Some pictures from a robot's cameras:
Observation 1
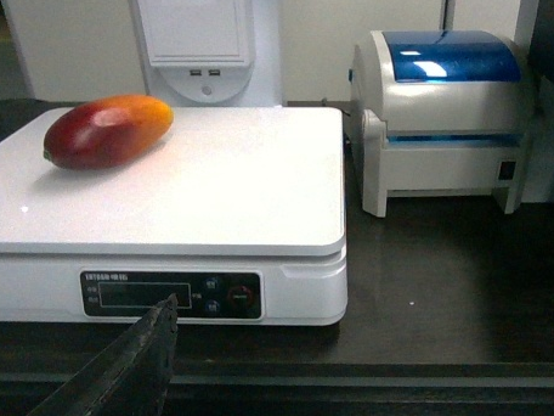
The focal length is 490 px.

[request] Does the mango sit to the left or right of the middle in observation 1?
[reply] left
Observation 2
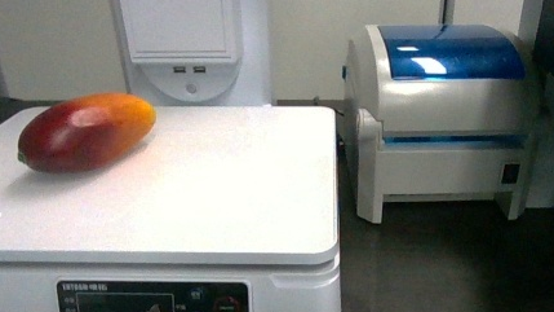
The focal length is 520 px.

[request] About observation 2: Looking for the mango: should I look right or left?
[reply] left
